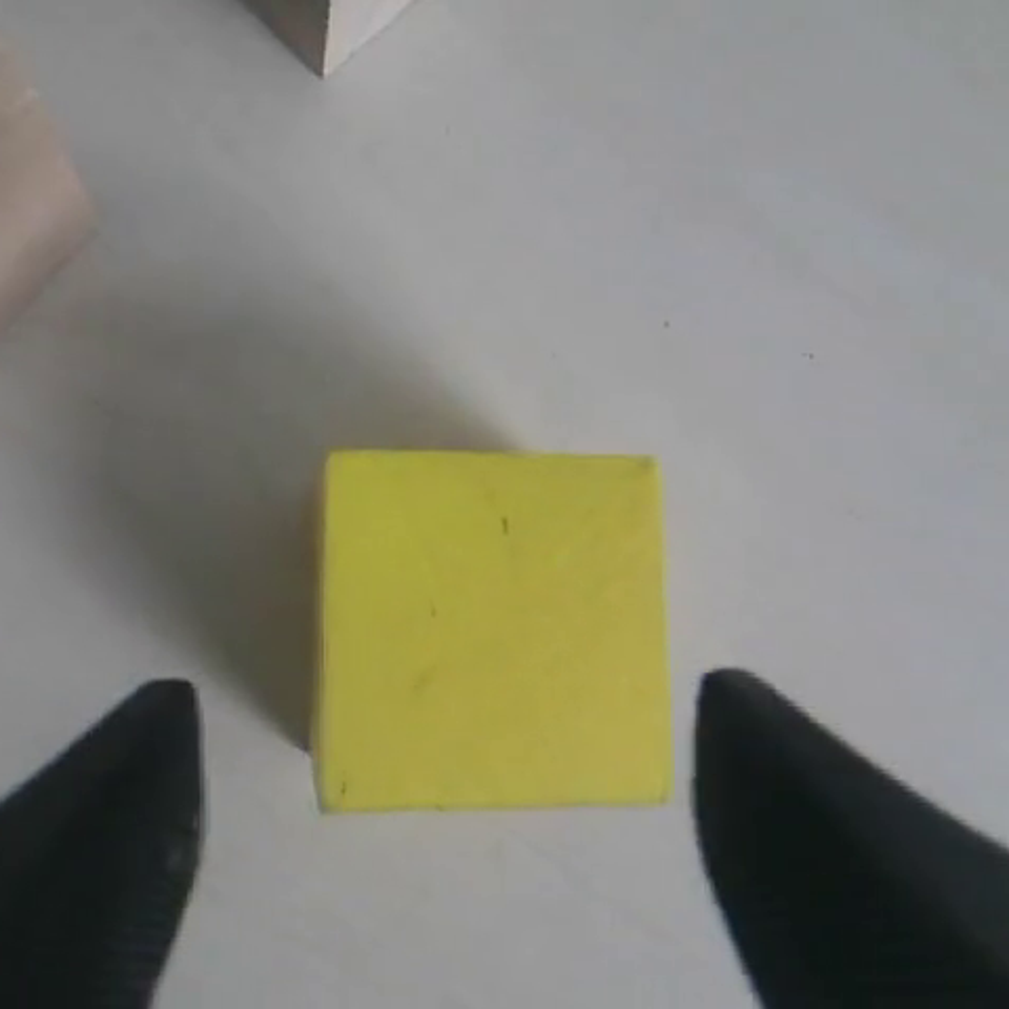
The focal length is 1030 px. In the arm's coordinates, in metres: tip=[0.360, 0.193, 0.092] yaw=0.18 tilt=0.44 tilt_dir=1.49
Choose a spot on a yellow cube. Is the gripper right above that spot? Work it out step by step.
Yellow cube: pixel (492, 671)
Where the gripper would land: (402, 687)
Error right in the picture ~ 0.016 m
Error up in the picture ~ 0.002 m
Picture right, in the arm's axes = (cos(yaw), sin(yaw)) = (cos(0.18), sin(0.18)) = (0.984, 0.179)
Picture up, in the arm's axes = (-sin(yaw), cos(yaw)) = (-0.179, 0.984)
Move = error right * picture right + error up * picture up = 0.016 * (0.984, 0.179) + 0.002 * (-0.179, 0.984) = (0.015, 0.005) m
New position = tip + move = (0.360, 0.193) + (0.015, 0.005) = (0.375, 0.198) m
Length of the move = sqrt(0.015**2 + 0.005**2) = 0.016 m
Lined up (within 0.02 m)? 0.016 < 0.02, so yes
